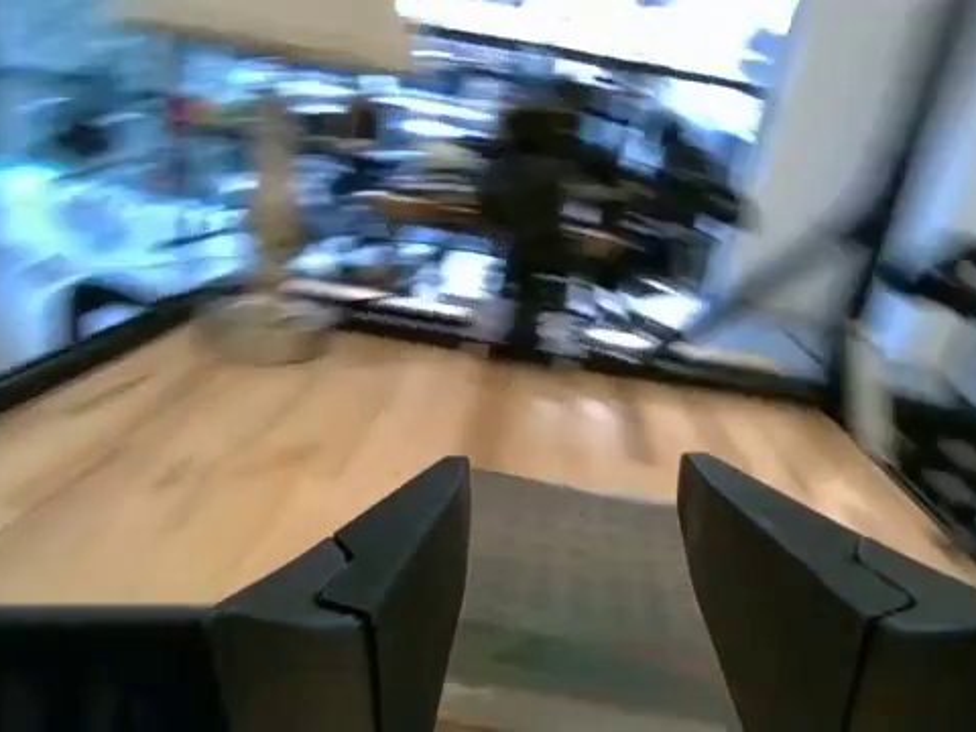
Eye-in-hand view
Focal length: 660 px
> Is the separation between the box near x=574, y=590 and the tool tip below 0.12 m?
No
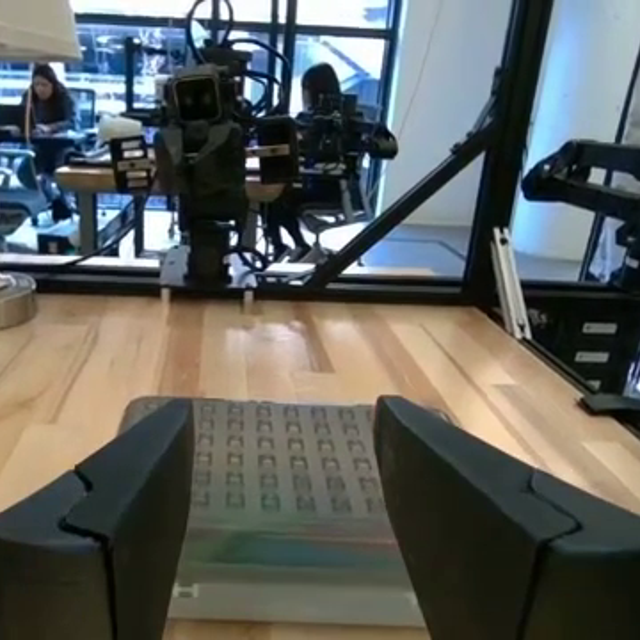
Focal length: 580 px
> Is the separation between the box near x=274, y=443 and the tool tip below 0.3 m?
Yes
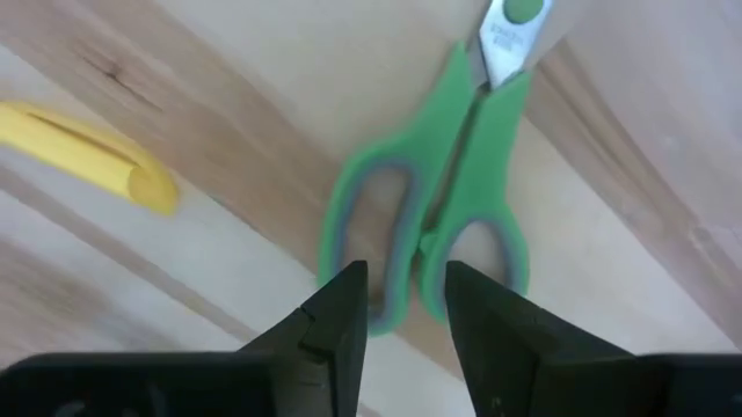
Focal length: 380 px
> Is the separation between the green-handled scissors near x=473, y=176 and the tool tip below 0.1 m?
Yes
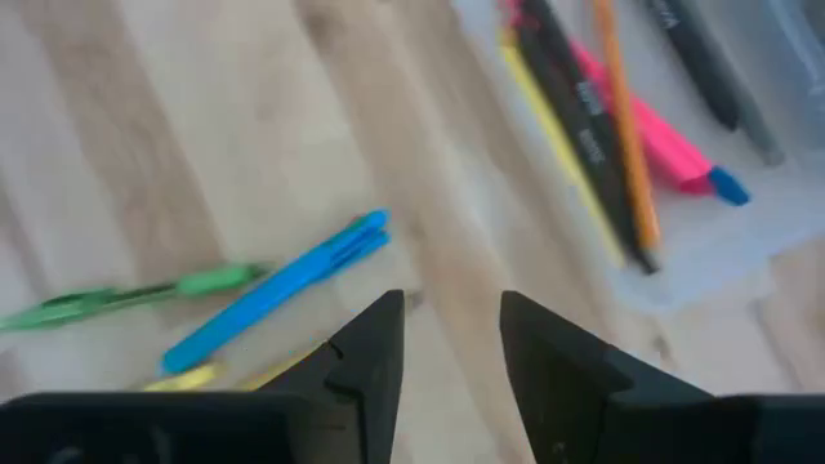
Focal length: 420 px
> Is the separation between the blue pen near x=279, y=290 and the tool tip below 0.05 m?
No
